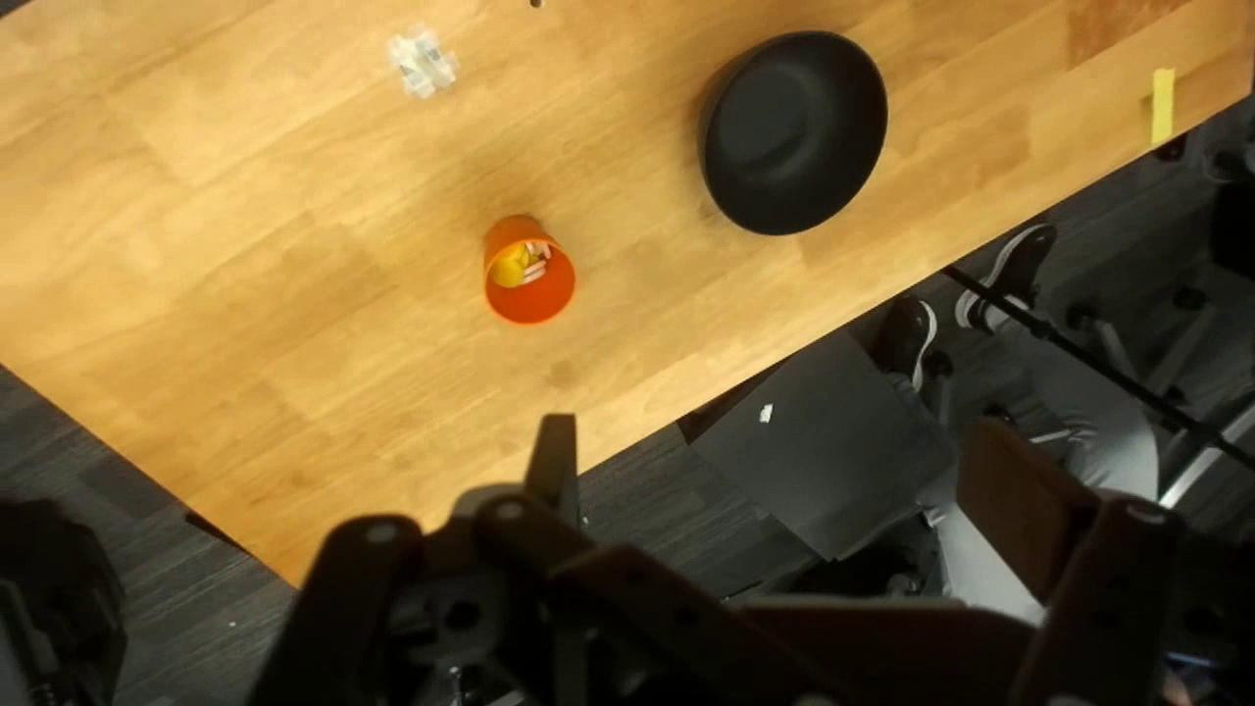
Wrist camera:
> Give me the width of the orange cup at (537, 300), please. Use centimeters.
approximately 7.7 centimeters
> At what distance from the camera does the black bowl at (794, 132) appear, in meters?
approximately 0.669 meters
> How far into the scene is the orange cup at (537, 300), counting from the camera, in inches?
approximately 24.4 inches
